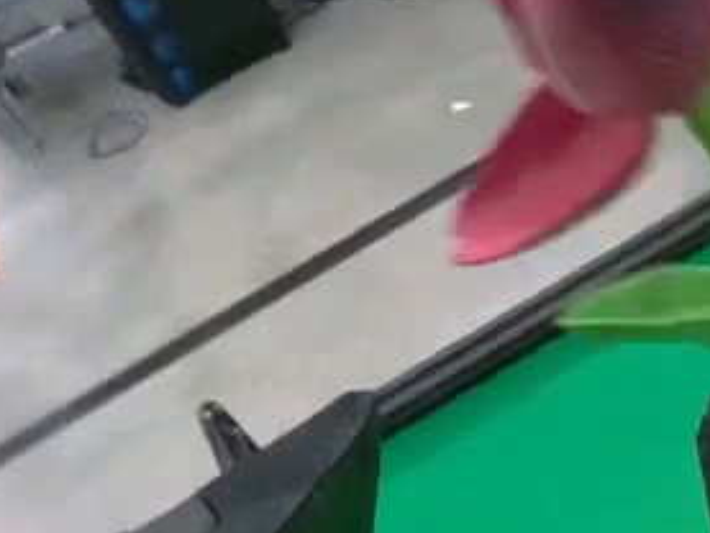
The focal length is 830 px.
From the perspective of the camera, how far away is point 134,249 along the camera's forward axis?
2.219m

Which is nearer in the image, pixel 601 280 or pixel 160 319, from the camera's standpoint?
pixel 601 280

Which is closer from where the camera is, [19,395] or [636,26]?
[636,26]

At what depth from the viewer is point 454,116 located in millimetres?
2042

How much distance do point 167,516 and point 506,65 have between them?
214.0cm

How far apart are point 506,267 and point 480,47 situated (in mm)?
834

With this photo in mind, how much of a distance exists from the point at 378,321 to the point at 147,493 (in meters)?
0.549

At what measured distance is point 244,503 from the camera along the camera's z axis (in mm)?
73

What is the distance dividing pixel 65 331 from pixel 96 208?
48.7 centimetres

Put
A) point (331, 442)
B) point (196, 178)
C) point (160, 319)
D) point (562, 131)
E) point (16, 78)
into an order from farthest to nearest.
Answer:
point (16, 78)
point (196, 178)
point (160, 319)
point (562, 131)
point (331, 442)

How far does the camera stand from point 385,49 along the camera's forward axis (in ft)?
7.854

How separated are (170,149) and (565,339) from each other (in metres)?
2.208

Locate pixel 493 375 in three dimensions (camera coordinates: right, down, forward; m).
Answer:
(0.076, 0.059, 0.445)

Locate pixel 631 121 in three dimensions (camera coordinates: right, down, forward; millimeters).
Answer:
(40, -21, 118)

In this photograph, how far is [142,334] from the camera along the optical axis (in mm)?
1954

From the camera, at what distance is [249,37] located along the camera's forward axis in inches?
103.64

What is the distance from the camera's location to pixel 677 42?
3.79 inches

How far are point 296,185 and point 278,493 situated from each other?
205.3 cm

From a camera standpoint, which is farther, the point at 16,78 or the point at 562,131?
the point at 16,78

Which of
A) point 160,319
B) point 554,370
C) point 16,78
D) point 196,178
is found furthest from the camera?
point 16,78

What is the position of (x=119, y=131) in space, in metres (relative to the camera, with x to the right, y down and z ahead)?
(-0.737, -0.425, 2.733)

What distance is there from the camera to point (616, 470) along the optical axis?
37.7 centimetres

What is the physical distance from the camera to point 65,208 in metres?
2.519
